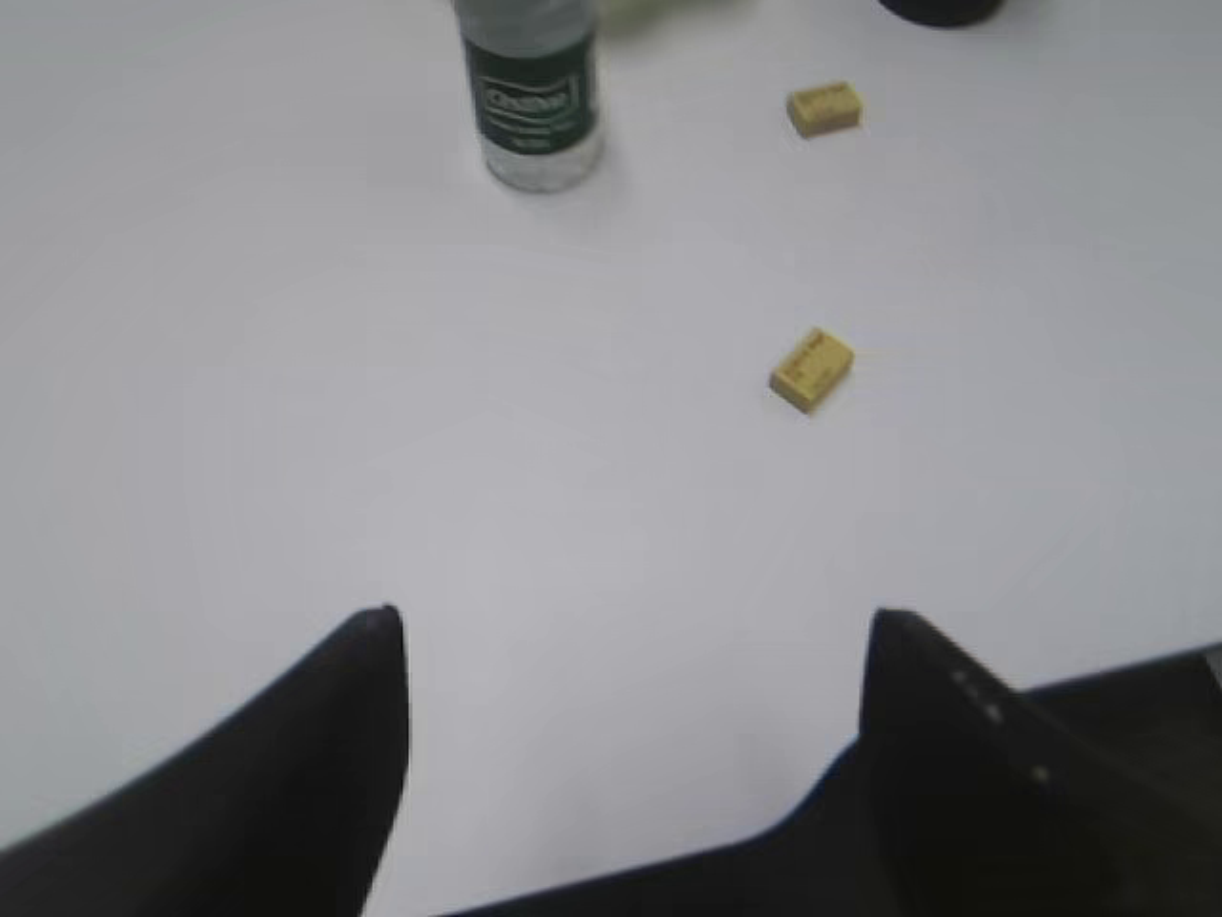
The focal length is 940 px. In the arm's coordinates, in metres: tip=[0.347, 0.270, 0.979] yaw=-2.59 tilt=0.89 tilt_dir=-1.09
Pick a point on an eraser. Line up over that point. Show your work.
Eraser: at (812, 369)
Where the gripper would land: (559, 857)
Gap right in the image ~ 0.091 m
Gap up in the image ~ 0.176 m
Image right, in the arm's axes = (cos(yaw), sin(yaw)) = (cos(-2.59), sin(-2.59)) = (-0.852, -0.524)
Image up, in the arm's axes = (-sin(yaw), cos(yaw)) = (0.524, -0.852)
Move = gap right * image right + gap up * image up = 0.091 * (-0.852, -0.524) + 0.176 * (0.524, -0.852) = (0.015, -0.198) m
New position = tip + move = (0.347, 0.270) + (0.015, -0.198) = (0.362, 0.072) m
Distance to move = sqrt(0.015**2 + (-0.198)**2) = 0.199 m
Lined up already (within 0.02 m)? 0.199 >= 0.02, so no
